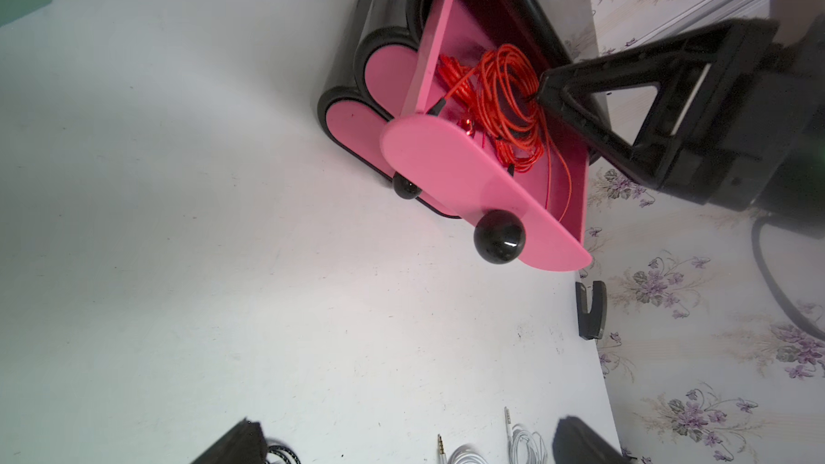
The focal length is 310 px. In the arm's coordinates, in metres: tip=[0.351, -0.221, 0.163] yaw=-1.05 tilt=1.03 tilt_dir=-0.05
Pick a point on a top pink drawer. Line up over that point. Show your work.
Top pink drawer: pixel (453, 177)
Spot straight below the gripper: (255, 402)
Error right in the picture ≈ 0.041 m
Error up in the picture ≈ 0.110 m
Picture right, in the arm's axes = (cos(yaw), sin(yaw)) = (cos(-1.05), sin(-1.05)) = (0.498, -0.867)
Picture up, in the arm's axes = (-sin(yaw), cos(yaw)) = (0.867, 0.498)
Move = error right × picture right + error up × picture up = 0.041 × (0.498, -0.867) + 0.110 × (0.867, 0.498) = (0.116, 0.019) m
New position = tip + move = (0.351, -0.221) + (0.116, 0.019) = (0.467, -0.202) m
Distance to move = √(0.116² + 0.019²) = 0.118 m
Already lined up (within 0.02 m)? 0.118 ≥ 0.02, so no
